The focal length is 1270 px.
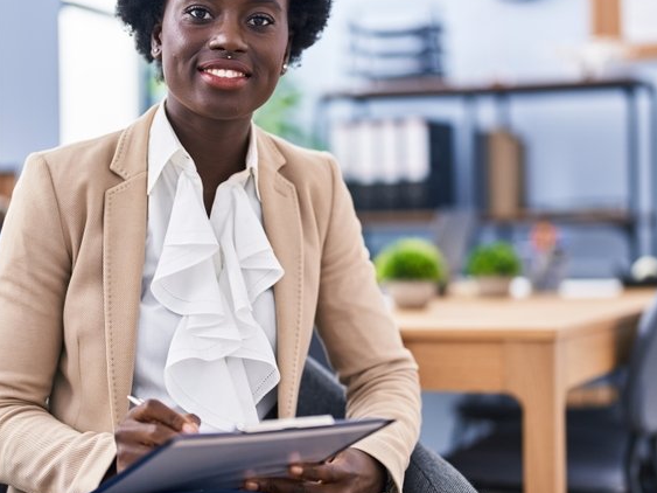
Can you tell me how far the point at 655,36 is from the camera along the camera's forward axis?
175 inches

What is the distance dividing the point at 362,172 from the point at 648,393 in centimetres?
204

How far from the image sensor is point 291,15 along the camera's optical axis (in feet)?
5.71

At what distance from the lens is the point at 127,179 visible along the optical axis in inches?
61.2

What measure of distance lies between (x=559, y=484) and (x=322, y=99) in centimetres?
258

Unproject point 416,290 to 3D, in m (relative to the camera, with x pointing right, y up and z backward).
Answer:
(0.18, -0.09, -2.63)

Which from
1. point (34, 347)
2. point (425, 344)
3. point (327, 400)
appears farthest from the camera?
point (425, 344)

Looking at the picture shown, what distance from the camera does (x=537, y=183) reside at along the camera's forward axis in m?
4.61

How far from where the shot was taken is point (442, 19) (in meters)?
4.72

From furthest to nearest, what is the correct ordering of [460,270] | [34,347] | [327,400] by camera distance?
1. [460,270]
2. [327,400]
3. [34,347]

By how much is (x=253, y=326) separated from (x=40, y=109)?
2077 millimetres

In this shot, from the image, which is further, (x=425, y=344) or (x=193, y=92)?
(x=425, y=344)

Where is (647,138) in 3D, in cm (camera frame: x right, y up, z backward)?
(113, 38, -452)

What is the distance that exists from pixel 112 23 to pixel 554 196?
1691 millimetres

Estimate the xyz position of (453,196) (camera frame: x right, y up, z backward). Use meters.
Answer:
(0.44, 0.18, -4.53)

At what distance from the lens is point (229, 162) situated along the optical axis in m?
1.65

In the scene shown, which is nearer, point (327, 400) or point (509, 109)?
point (327, 400)

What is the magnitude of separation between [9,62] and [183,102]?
192 cm

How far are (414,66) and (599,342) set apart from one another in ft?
7.20

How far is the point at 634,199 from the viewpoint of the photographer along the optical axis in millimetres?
4270

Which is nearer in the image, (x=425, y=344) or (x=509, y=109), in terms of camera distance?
(x=425, y=344)

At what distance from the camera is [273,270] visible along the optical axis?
5.25ft

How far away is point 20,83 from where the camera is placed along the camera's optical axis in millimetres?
3376
